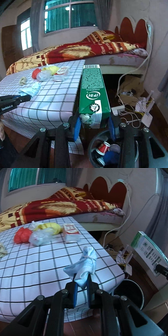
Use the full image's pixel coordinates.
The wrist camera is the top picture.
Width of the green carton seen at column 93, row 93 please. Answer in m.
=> 0.036m
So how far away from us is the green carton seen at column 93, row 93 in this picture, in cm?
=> 11.0cm
